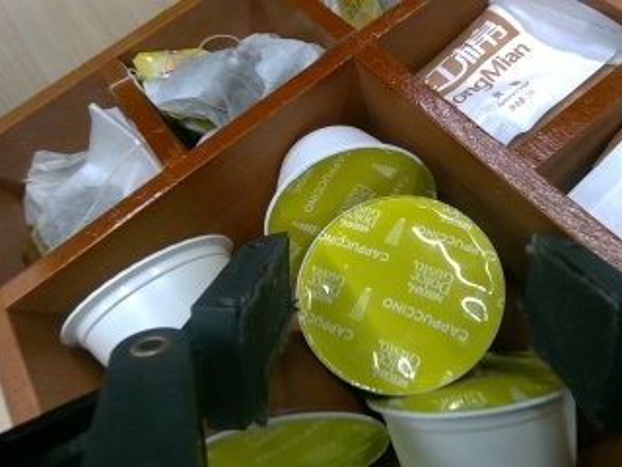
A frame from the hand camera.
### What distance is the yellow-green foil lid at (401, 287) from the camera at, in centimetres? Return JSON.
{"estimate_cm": 10.3}

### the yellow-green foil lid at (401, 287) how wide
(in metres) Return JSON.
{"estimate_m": 0.044}

